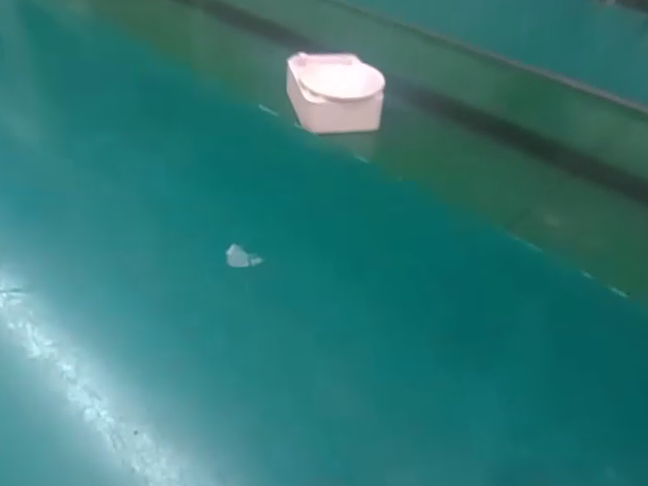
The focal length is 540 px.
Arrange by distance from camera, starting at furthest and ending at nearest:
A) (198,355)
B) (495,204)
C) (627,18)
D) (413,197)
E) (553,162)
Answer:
(627,18)
(198,355)
(413,197)
(495,204)
(553,162)

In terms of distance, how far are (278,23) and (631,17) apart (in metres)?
0.773

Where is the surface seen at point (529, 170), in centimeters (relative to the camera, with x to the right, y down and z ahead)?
(26.5, -9.2, 71.0)

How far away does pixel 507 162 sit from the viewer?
2.421ft

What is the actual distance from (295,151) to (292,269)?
20.0cm

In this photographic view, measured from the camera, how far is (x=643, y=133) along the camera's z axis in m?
0.913

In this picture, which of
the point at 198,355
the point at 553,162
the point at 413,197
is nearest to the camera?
the point at 553,162

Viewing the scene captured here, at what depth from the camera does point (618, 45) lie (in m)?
1.260

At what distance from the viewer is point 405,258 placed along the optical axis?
844 mm

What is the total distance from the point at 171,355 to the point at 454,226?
54.8 centimetres

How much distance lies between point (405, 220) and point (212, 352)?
408 millimetres

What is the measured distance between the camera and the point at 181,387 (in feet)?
3.122

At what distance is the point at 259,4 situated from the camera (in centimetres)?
129.7

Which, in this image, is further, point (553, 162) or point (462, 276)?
point (462, 276)

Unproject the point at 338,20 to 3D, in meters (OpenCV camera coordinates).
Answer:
(0.033, -0.514, 1.297)

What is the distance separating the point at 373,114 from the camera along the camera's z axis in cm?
65.6

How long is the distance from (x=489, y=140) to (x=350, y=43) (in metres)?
0.645

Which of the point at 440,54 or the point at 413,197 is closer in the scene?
the point at 413,197

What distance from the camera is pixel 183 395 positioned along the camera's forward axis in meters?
0.950

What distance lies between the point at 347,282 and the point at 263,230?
7.02 inches

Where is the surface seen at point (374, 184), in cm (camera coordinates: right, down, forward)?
(8.1, -9.2, 88.2)

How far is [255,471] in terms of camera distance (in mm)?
893

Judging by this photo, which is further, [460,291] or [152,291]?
[152,291]
